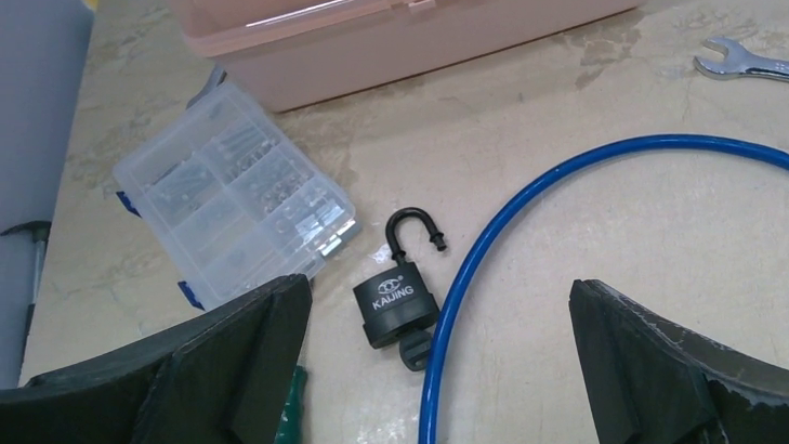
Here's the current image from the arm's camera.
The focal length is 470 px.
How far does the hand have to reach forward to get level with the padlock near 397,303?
roughly 10 cm
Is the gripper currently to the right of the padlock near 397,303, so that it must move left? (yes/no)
yes
